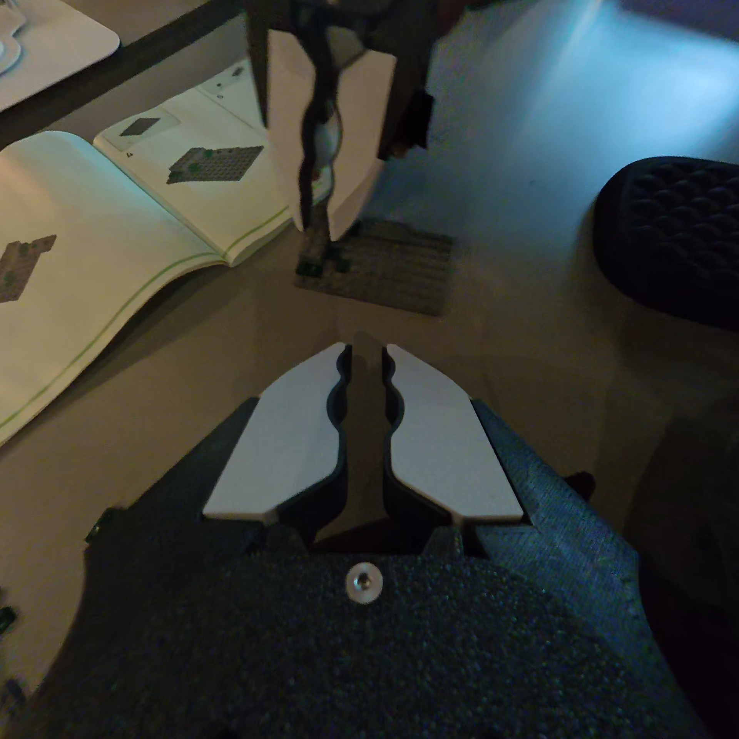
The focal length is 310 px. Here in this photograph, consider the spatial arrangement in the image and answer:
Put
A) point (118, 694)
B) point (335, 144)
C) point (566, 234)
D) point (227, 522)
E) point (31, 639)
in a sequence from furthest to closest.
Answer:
point (335, 144)
point (566, 234)
point (31, 639)
point (227, 522)
point (118, 694)

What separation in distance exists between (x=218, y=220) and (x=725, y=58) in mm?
481

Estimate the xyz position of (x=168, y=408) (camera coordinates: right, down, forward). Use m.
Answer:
(-0.115, 0.022, 0.177)

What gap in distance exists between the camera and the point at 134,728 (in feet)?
0.118

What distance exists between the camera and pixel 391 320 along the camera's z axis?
0.196 meters

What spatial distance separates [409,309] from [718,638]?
8.37 inches

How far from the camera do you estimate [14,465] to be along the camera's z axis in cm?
16.6

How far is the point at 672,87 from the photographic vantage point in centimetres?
27.5

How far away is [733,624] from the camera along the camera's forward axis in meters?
0.138

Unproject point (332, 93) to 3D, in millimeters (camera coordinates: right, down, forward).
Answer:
(-21, -156, 175)

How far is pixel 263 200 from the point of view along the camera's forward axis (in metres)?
0.227

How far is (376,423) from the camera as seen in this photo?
0.568 feet

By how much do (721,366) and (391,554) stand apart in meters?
0.220

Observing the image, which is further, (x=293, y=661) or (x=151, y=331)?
(x=151, y=331)

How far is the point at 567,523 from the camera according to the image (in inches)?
2.45

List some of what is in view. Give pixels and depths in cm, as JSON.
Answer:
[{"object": "open instruction booklet", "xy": [120, 248], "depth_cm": 19.1}, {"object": "dark grey studded baseplate", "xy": [392, 272], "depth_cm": 20.5}, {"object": "white tray", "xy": [47, 51], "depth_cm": 29.5}, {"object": "plate", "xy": [313, 250], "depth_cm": 20.0}]

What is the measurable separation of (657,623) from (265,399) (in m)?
0.198

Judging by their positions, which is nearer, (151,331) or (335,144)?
(151,331)
